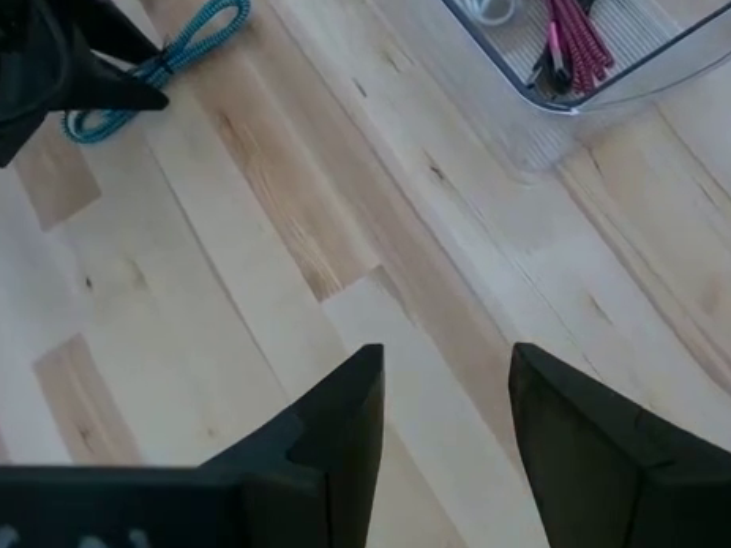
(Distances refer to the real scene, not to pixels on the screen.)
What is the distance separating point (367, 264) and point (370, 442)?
0.731ft

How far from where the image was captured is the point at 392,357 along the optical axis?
29.1 centimetres

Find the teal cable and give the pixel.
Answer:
(172,63)

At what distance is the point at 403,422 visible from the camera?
281 mm

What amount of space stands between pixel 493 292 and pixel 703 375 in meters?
0.117

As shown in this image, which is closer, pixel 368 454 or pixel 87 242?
pixel 368 454

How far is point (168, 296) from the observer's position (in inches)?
12.87

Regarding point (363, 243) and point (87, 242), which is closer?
point (363, 243)

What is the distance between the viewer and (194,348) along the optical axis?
31.5 centimetres

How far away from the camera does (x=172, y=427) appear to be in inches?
12.09

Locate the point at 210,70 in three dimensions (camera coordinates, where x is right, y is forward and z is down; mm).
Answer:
(-106, 359, -140)

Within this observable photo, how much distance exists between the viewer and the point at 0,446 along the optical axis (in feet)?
1.071

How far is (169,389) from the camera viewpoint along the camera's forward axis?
1.026 ft

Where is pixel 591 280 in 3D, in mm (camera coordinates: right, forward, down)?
(127, 279, 4)

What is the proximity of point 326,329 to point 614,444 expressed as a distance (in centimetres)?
24.6

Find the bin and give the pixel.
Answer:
(632, 79)

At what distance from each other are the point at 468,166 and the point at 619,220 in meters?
0.093

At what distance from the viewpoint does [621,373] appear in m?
0.264

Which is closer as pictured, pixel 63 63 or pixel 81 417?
pixel 63 63
